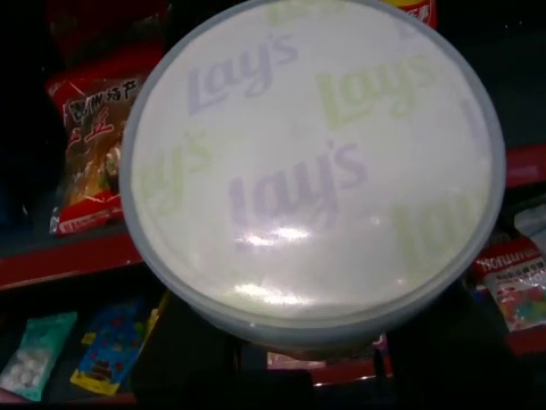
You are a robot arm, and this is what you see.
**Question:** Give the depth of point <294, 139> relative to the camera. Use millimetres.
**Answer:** 70 mm

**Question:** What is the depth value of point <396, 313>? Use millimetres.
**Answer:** 61 mm

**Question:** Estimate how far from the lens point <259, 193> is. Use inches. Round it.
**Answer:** 3 in

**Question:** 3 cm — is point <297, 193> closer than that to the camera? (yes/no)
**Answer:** no

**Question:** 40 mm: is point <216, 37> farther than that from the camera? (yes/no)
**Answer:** yes

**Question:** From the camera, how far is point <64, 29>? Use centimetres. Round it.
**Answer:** 59 cm

